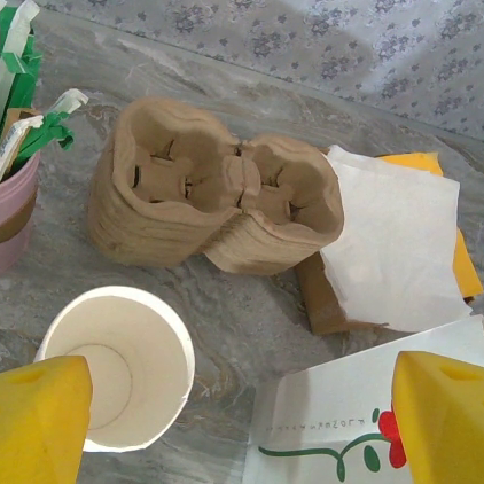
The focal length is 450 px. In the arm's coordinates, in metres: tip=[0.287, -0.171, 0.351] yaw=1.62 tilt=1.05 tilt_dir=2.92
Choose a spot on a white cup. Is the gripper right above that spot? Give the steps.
White cup: at (134, 343)
Where the gripper would land: (60, 453)
Offset right in the image ≈ 0.029 m
Offset up in the image ≈ 0.068 m
Image right, in the arm's axes = (cos(yaw), sin(yaw)) = (cos(1.62), sin(1.62)) = (-0.049, 0.999)
Image up, in the arm's axes = (-sin(yaw), cos(yaw)) = (-0.999, -0.049)
Move = offset right × image right + offset up × image up = 0.029 × (-0.049, 0.999) + 0.068 × (-0.999, -0.049) = (-0.069, 0.026) m
New position = tip + move = (0.287, -0.171) + (-0.069, 0.026) = (0.218, -0.145) m
Distance to move = √((-0.069)² + 0.026²) = 0.074 m
Lined up (within 0.02 m)? 0.074 ≥ 0.02, so no
